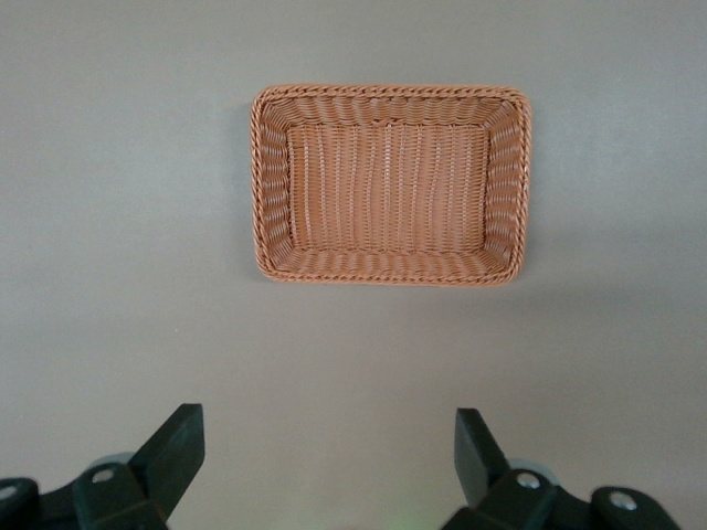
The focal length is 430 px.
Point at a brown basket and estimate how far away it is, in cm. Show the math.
Position in the image: (389, 182)
Endpoints: (253, 183), (527, 186)
Span in pixels = √((527 - 253)² + (186 - 183)²) = 274 px
Physical span ≈ 34.3 cm
Distance = focal length × physical span / span in pixels = 430 × 34.3 / 274 = 53.8 cm
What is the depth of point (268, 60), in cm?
57.5
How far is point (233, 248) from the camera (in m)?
0.620
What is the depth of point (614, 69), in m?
0.560
